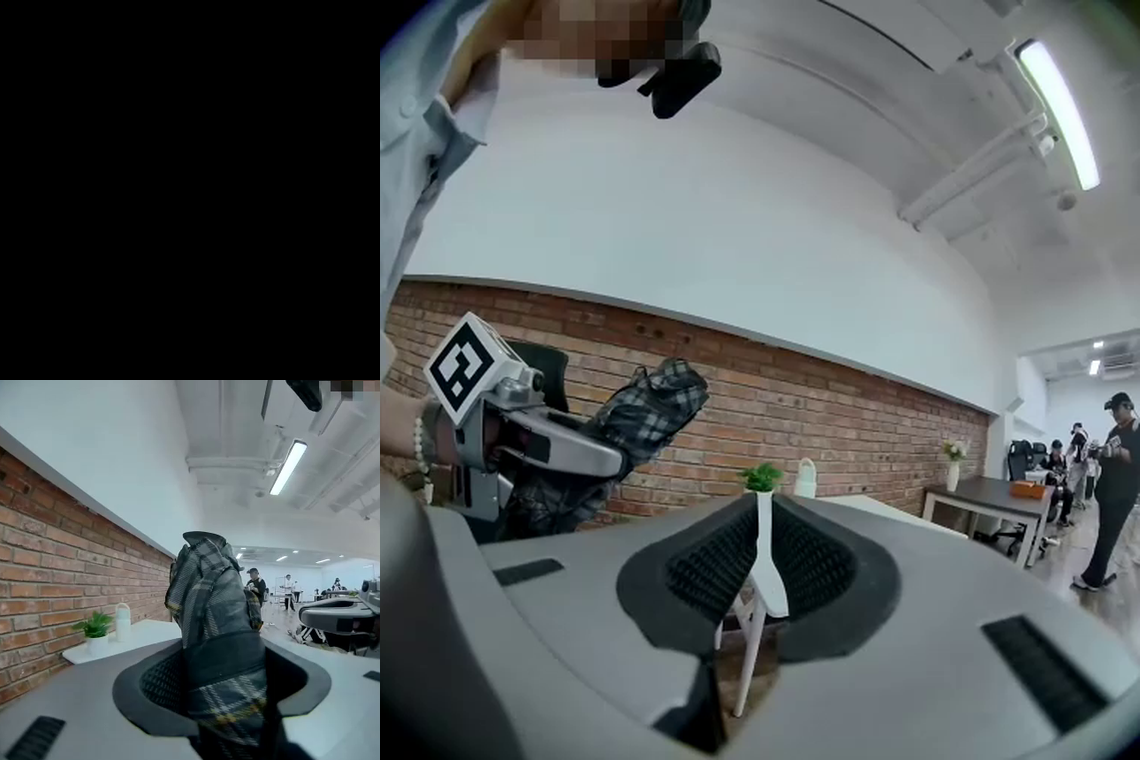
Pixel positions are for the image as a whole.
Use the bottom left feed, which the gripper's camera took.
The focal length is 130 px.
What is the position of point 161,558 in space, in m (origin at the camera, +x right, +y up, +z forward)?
(-0.342, 0.141, 1.623)

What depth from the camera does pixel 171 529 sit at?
5.002 ft

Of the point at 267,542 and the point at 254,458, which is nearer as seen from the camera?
the point at 254,458

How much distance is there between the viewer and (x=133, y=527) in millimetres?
883

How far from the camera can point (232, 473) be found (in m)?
2.150

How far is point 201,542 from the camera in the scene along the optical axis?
11.1 cm

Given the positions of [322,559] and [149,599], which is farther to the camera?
[322,559]

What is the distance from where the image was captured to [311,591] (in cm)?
381.2

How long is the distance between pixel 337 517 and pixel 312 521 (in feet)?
3.683

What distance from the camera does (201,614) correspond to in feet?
0.296

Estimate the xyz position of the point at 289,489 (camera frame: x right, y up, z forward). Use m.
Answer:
(2.244, 1.972, 2.340)

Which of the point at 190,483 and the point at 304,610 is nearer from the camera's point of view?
the point at 304,610

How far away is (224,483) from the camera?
8.211 feet

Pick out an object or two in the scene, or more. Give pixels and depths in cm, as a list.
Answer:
- umbrella (213, 615): 8.6 cm

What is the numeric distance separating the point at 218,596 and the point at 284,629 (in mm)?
3637

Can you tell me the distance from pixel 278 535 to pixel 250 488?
151.0cm

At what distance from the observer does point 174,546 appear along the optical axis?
1637mm

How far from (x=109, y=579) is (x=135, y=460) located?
799 mm
